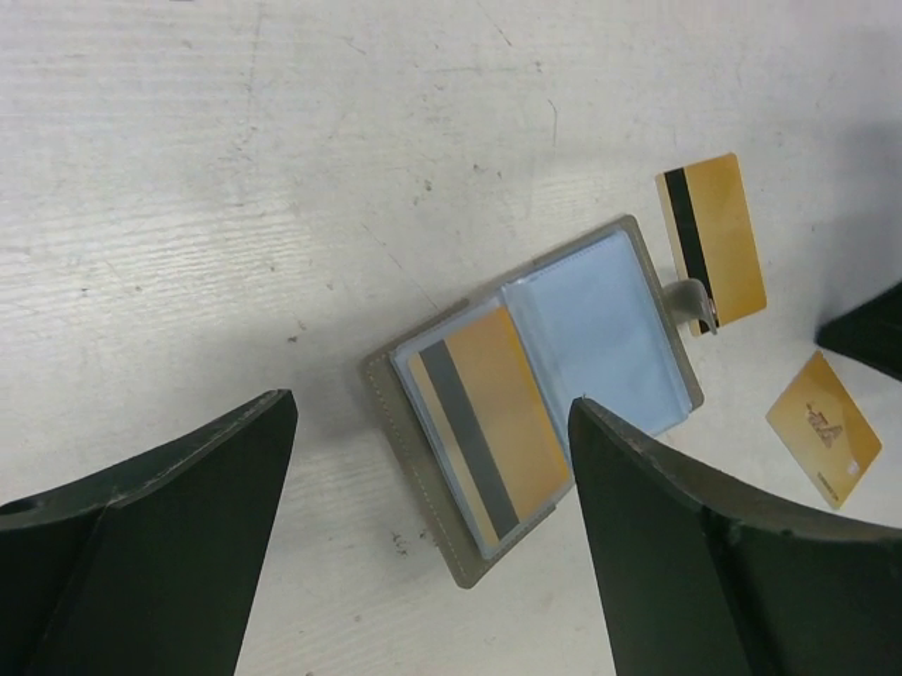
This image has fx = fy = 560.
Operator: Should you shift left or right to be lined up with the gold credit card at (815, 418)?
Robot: right
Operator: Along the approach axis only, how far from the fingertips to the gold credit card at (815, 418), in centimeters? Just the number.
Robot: 8.9
